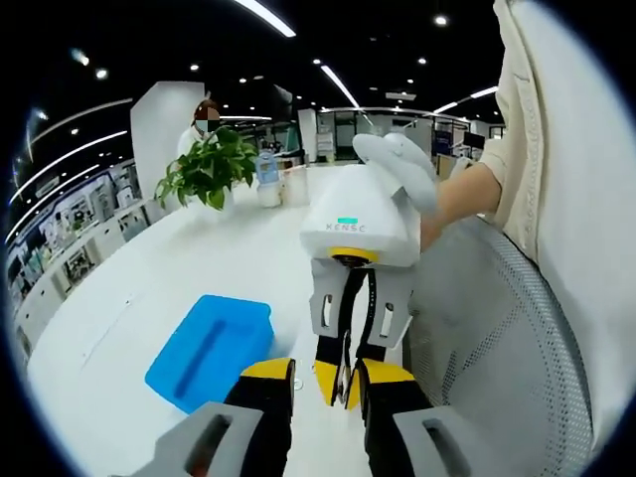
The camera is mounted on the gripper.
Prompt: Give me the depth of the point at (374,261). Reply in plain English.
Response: The camera depth at the point at (374,261) is 11.4 cm.

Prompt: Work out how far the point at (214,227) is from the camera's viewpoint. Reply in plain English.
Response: The point at (214,227) appears at a camera distance of 64.5 cm.

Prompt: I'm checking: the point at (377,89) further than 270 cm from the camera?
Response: yes

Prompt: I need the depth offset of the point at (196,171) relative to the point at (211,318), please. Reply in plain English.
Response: The additional distance from the camera to the point at (196,171), beyond the point at (211,318), is 24.5 cm.

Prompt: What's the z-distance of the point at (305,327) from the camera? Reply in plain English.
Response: The photo places the point at (305,327) at a depth of 28.5 cm.

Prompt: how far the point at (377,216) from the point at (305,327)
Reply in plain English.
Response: The distance from the point at (377,216) to the point at (305,327) is 23.1 cm.

